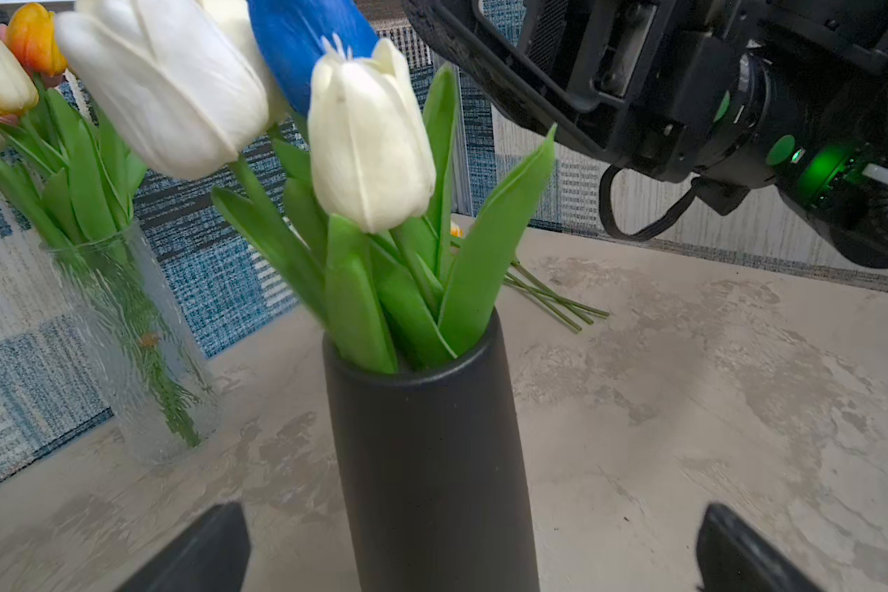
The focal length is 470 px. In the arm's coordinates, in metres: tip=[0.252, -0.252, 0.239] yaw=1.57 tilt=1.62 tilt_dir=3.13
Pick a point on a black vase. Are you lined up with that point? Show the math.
Black vase: pixel (439, 473)
Spot straight below the gripper: below the picture
Gap right in the picture ≈ -0.015 m
Gap up in the picture ≈ 0.065 m
Picture right, in the arm's axes = (cos(yaw), sin(yaw)) = (cos(1.57), sin(1.57)) = (0.001, 1.000)
Picture up, in the arm's axes = (-sin(yaw), cos(yaw)) = (-1.000, 0.001)
Move = gap right × picture right + gap up × picture up = -0.015 × (0.001, 1.000) + 0.065 × (-1.000, 0.001) = (-0.065, -0.015) m
New position = tip + move = (0.252, -0.252) + (-0.065, -0.015) = (0.187, -0.267) m
Length of the move = √((-0.065)² + (-0.015)²) = 0.067 m
Lined up (within 0.02 m)? 0.067 ≥ 0.02, so no
